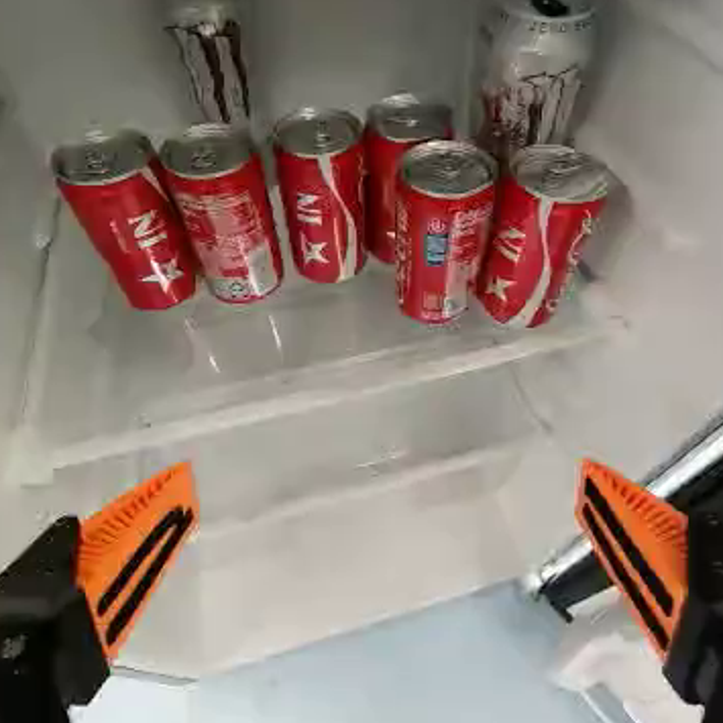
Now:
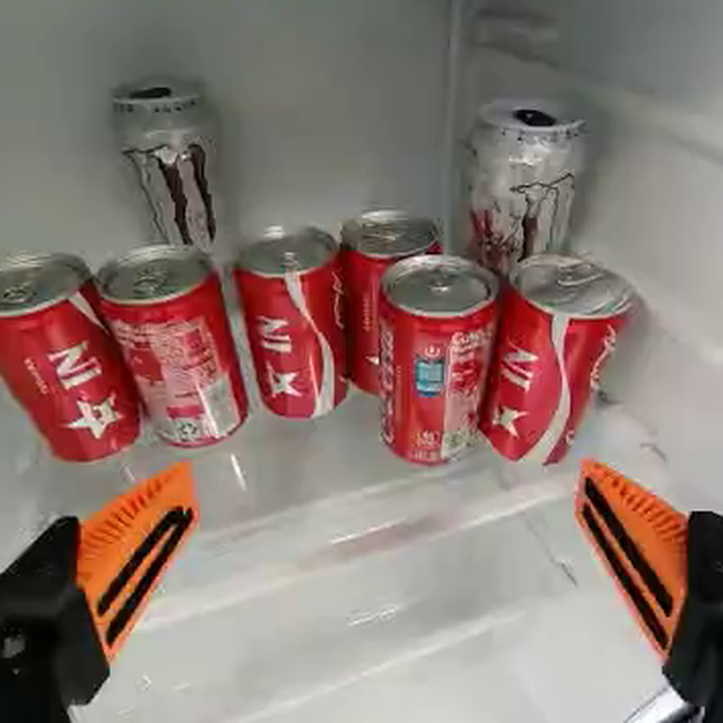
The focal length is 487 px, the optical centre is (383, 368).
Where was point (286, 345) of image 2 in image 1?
[317, 218]
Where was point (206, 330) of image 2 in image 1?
[251, 203]
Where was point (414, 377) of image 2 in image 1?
[423, 249]
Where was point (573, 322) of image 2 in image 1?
[557, 206]
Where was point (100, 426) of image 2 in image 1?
[167, 282]
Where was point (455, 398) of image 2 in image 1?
[456, 267]
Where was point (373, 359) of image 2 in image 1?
[390, 232]
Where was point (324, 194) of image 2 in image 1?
[350, 68]
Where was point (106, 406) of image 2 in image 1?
[171, 265]
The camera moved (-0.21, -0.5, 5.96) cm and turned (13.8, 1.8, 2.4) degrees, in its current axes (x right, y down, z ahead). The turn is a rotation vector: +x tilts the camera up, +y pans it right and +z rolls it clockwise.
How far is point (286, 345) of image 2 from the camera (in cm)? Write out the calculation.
In image 1: (317, 218)
Lens distortion: small
Corrected for the turn = (317, 218) rotated by (-13.8, -1.8, -2.4) degrees = (301, 342)
Shift in x = 301 - 286 = 15 px
Pixels from centre = 301 - 383 = -82 px
Depth = (focal length * move right - pixels from centre * move ahead) / shift = (487 * (-0.21) - (-82) * 5.96) / 15 = (-102.27 - (-488.72)) / 15 = 386.45 / 15 = 25.8 cm
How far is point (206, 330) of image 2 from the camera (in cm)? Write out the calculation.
In image 1: (251, 203)
Lens distortion: small
Corrected for the turn = (251, 203) rotated by (-13.8, -1.8, -2.4) degrees = (237, 331)
Shift in x = 237 - 206 = 31 px
Pixels from centre = 237 - 383 = -146 px
Depth = (focal length * move right - pixels from centre * move ahead) / shift = (487 * (-0.21) - (-146) * 5.96) / 31 = (-102.27 - (-870.16)) / 31 = 767.89 / 31 = 24.8 cm
